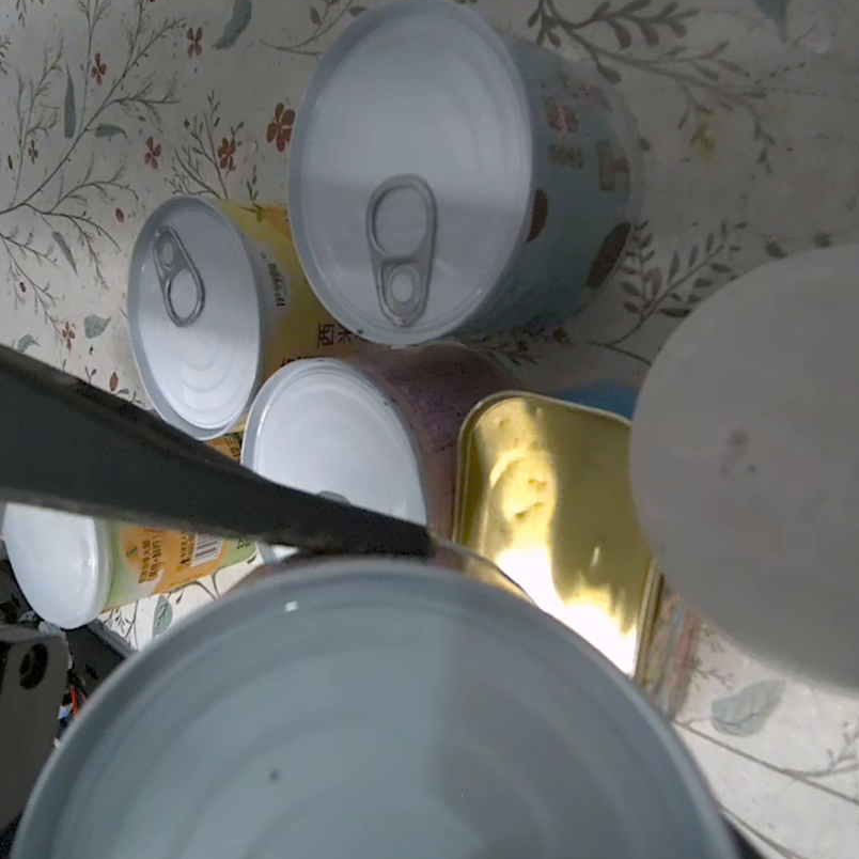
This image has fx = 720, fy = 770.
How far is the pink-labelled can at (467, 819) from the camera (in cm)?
7.0
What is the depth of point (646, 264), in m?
0.196
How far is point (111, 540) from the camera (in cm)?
26.2
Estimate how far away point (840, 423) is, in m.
0.107
